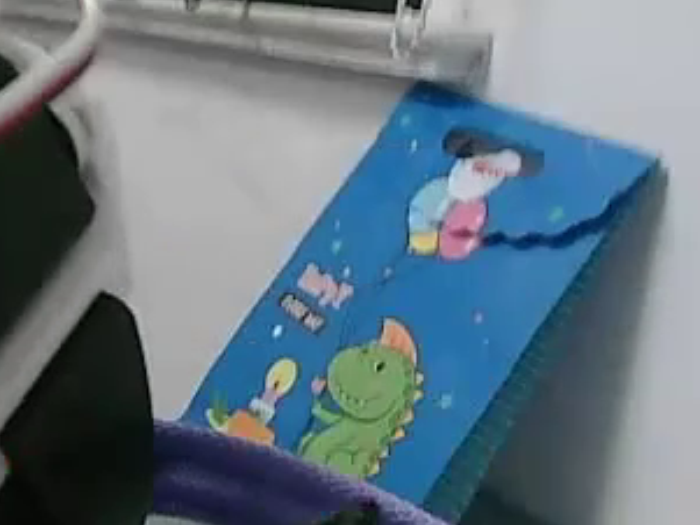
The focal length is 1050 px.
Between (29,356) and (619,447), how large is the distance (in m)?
0.441

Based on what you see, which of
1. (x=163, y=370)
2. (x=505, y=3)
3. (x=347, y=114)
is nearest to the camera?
(x=505, y=3)

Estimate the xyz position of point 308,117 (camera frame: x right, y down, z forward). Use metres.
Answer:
(-0.029, -0.105, 0.776)

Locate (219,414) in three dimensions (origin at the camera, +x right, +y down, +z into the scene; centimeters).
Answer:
(-7.4, 8.8, 61.0)

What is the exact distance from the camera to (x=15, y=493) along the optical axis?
153 millimetres

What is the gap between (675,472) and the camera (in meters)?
0.511

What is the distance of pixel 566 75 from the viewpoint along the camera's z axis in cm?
57.0

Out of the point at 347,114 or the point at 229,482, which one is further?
the point at 347,114

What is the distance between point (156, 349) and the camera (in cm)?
97.5

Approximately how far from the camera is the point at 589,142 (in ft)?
1.781

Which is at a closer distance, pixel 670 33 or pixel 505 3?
pixel 670 33

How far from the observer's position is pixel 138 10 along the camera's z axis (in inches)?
35.94

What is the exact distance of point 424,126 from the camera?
63.2 centimetres

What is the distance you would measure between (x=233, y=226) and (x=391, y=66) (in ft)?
0.863

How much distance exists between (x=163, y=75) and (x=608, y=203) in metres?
0.534

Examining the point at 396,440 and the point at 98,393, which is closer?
the point at 98,393

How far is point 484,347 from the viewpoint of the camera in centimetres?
50.5

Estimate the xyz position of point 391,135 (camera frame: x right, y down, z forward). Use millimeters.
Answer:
(26, -77, 649)

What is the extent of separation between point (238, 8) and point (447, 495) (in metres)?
0.438

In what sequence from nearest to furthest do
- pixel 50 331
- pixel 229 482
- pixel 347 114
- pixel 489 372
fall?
1. pixel 50 331
2. pixel 229 482
3. pixel 489 372
4. pixel 347 114

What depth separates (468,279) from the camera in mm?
537

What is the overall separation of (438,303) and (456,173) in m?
0.088

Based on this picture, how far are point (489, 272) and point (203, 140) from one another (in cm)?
42.5
